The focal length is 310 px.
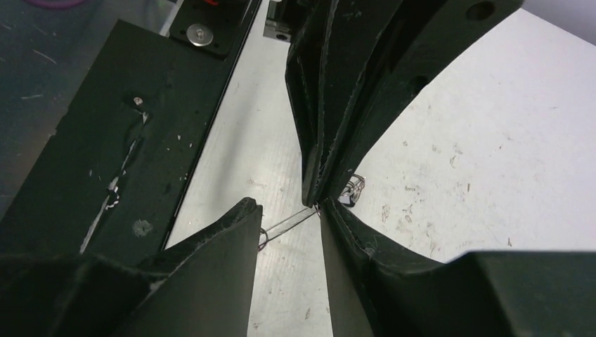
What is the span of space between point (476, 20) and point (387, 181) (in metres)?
0.30

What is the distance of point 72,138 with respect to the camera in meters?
0.30

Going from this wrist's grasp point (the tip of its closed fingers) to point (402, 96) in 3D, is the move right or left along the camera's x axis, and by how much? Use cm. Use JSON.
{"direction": "right", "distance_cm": 4.6}

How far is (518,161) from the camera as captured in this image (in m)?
0.46

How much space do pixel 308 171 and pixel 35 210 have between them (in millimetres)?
271

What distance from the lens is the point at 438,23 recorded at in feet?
0.31

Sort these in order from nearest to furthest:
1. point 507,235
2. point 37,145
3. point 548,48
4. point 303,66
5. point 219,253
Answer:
1. point 219,253
2. point 303,66
3. point 37,145
4. point 507,235
5. point 548,48

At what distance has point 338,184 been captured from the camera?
15.0 cm

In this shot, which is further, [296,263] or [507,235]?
[507,235]

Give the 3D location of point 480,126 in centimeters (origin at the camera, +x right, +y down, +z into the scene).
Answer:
(27.7, -6.2, 45.5)

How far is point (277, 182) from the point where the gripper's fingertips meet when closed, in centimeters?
19.6

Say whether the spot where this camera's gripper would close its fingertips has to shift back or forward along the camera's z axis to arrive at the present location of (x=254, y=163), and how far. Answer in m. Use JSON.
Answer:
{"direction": "forward", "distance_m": 0.194}

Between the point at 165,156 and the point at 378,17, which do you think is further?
the point at 165,156

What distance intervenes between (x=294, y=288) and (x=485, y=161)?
0.33 metres

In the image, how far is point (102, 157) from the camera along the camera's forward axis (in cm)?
30.0

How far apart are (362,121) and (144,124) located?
269 mm

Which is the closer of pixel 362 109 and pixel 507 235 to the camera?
pixel 362 109

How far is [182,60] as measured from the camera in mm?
350

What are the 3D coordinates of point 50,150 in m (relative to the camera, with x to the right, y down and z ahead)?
(-0.235, -0.017, 0.289)

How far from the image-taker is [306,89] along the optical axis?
0.15 meters

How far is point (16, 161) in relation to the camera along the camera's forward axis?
27.9cm

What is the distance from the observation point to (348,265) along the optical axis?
7.6 centimetres

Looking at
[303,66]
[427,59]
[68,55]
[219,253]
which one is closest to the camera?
[219,253]

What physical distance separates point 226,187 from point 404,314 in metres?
0.29

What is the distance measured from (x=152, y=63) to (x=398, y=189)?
328 millimetres

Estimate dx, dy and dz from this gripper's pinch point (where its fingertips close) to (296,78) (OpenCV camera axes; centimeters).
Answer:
(0.4, -6.6, 1.5)

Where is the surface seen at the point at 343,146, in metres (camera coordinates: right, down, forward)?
(0.021, -0.010, 0.138)
